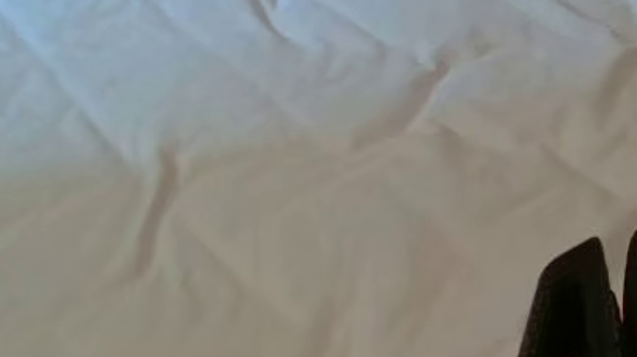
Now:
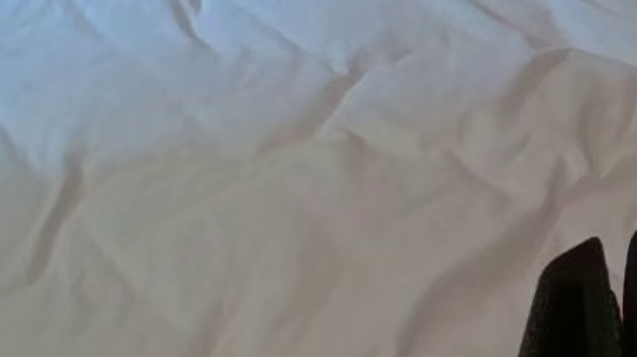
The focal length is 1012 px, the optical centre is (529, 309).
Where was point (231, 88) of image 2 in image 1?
[319, 83]
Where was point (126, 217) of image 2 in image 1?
[228, 211]
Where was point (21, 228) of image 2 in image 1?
[123, 222]
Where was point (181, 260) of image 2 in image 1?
[289, 254]
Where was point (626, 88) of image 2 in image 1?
out of view
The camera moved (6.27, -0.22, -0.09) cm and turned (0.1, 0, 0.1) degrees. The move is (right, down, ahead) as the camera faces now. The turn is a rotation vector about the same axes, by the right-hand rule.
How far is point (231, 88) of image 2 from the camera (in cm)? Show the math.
Match in image 1: (319, 83)
Lens distortion: small
Without the rotation = (319, 83) rotated by (-0.1, 0, -0.1) degrees = (319, 85)
Parallax in x = 319 - 231 = 88 px
Pixels from centre = 319 - 529 = -210 px
Depth = (focal length * move right - pixels from centre * move ahead) / parallax = (1012 * 6.27 - (-210) * (-0.09)) / 88 = (6345.24 - 18.9) / 88 = 6326.34 / 88 = 71.9 cm
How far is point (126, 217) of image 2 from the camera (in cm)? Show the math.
Match in image 1: (228, 211)
Lens distortion: small
Without the rotation = (228, 211) rotated by (-0.1, 0, -0.1) degrees = (228, 213)
Parallax in x = 228 - 126 = 102 px
Pixels from centre = 228 - 529 = -301 px
Depth = (focal length * move right - pixels from centre * move ahead) / parallax = (1012 * 6.27 - (-301) * (-0.09)) / 102 = (6345.24 - 27.09) / 102 = 6318.15 / 102 = 61.9 cm
